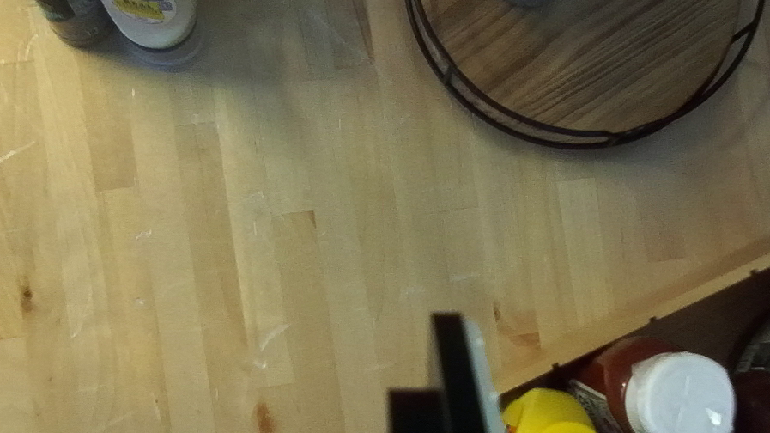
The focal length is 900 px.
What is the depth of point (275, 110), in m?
0.608
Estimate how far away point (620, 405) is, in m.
0.481
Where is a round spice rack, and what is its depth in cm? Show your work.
Pixel: (579, 70)
Endpoints: (409, 16), (761, 16)
Span in pixels = 761 - 409 = 352 px
Real span: about 24.6 cm
Distance = focal length * real span / span in pixels = 900 * 24.6 / 352 = 62.9 cm
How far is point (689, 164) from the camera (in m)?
0.631
